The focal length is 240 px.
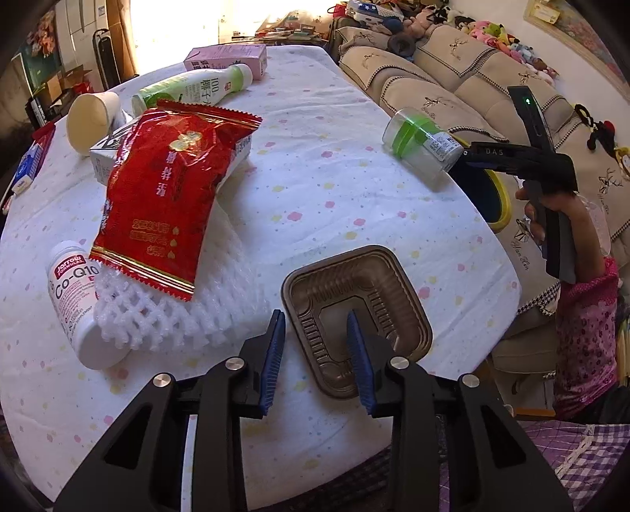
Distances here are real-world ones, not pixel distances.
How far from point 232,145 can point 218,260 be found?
6.0cm

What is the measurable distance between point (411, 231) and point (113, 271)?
0.671 feet

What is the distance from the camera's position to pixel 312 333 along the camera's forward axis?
130 millimetres

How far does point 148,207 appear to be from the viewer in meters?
0.095

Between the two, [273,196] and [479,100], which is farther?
[479,100]

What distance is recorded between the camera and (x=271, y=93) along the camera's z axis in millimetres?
257

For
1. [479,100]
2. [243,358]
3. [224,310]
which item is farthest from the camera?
[479,100]

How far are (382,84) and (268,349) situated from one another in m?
1.614

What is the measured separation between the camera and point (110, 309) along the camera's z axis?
8.0 cm

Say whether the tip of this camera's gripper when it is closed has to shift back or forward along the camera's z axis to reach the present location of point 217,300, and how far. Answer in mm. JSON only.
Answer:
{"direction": "back", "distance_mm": 27}

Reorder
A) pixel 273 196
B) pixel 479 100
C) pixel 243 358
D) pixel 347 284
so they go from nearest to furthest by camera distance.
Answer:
1. pixel 243 358
2. pixel 347 284
3. pixel 273 196
4. pixel 479 100

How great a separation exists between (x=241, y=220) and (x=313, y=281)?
7.1 cm

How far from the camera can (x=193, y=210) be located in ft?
0.327

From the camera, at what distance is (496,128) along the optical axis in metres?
0.968

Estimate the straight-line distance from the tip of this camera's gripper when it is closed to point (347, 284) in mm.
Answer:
31

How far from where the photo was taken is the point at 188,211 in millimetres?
99

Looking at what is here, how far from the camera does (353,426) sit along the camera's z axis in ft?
0.377

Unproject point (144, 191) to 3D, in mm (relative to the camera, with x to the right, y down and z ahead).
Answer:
(-82, -33, 94)

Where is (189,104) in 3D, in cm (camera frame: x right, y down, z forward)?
(-7.7, -9.7, 11.4)

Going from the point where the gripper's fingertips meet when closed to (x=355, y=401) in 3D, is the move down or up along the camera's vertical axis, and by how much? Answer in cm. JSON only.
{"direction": "down", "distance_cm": 4.8}

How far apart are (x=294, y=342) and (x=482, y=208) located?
432 mm

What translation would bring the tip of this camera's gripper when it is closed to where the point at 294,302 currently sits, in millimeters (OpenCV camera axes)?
(-10, -11, 5)

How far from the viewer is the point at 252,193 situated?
17.9cm

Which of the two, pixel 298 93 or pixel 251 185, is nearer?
pixel 251 185

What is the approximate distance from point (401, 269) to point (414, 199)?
0.318 ft

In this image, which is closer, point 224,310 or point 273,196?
point 224,310

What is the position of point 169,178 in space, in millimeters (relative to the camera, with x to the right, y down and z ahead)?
(-67, -38, 96)
